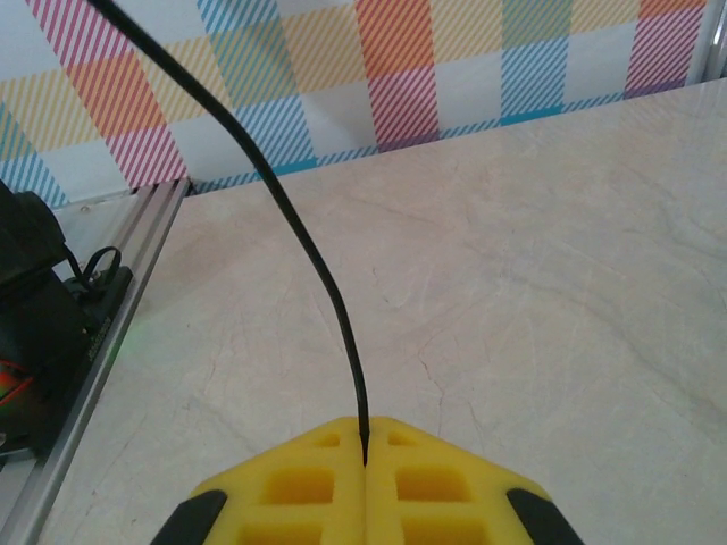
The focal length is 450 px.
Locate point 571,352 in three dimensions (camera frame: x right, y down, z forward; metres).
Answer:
(0.130, 0.048, 0.271)

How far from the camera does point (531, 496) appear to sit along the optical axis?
0.06 metres

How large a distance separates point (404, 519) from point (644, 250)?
34.7 cm

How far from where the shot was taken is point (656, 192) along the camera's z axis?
0.39 metres

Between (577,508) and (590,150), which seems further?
(590,150)

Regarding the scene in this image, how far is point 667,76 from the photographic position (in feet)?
1.99

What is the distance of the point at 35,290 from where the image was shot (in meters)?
0.31

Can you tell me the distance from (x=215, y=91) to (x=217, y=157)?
0.09 m

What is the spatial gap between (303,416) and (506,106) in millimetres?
513

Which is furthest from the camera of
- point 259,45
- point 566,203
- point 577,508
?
point 259,45

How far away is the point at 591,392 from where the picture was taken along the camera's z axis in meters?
0.25

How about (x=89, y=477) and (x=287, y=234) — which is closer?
(x=89, y=477)

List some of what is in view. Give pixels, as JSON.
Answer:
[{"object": "black wire", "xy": [312, 245]}]

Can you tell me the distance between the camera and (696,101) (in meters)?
0.51

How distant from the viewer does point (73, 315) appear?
33.7cm

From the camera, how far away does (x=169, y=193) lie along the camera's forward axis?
0.58 metres

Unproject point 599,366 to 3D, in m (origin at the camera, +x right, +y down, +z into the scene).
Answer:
(0.141, 0.054, 0.260)

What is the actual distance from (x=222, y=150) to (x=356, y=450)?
583 millimetres
